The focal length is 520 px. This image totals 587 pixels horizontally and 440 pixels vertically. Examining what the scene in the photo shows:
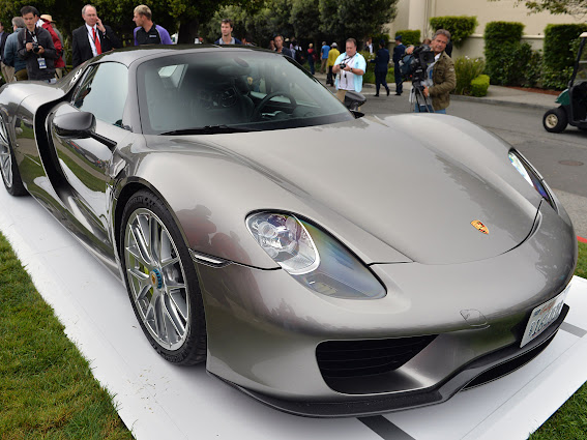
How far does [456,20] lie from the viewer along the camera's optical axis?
75.1 feet

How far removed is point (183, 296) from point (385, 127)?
149cm

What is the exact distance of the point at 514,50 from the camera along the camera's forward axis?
1856cm

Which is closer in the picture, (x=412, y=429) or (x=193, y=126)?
(x=412, y=429)

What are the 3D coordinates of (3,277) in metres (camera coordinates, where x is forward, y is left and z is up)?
(3.23, 1.81, -0.36)

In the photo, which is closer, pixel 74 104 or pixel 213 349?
pixel 213 349

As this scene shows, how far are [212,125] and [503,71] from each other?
18.6 metres

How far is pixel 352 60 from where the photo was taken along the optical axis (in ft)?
28.5

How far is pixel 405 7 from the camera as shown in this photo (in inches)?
1194

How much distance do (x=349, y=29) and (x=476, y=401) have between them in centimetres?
2816

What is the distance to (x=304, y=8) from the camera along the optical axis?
31.1 metres

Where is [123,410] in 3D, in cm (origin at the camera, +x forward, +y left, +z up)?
(210, 69, -77)

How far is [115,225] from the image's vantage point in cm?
254

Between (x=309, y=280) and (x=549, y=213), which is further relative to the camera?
(x=549, y=213)

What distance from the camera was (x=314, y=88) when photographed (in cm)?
327

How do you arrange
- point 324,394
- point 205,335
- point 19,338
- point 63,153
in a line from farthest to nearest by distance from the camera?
point 63,153 > point 19,338 > point 205,335 > point 324,394

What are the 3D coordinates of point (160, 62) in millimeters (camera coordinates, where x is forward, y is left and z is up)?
(2943, 751, 891)

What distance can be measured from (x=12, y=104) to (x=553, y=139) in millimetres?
8197

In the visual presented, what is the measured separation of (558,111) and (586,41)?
1.19 meters

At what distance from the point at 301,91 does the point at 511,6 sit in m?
23.8

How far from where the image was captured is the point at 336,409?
1757mm

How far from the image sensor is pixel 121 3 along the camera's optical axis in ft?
67.1

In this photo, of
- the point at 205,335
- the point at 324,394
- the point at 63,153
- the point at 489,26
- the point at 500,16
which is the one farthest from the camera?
the point at 500,16
